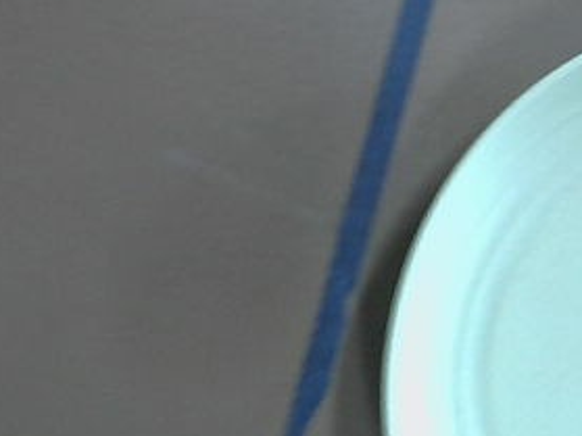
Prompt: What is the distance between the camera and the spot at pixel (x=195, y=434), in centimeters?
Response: 27.8 centimetres.

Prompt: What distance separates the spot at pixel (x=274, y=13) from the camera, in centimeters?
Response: 28.6 centimetres.

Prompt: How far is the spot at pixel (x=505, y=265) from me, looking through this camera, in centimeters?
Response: 29.1 centimetres.

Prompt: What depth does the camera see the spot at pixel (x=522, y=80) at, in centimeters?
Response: 29.6 centimetres.

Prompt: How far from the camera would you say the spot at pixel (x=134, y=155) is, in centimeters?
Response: 28.0 centimetres.

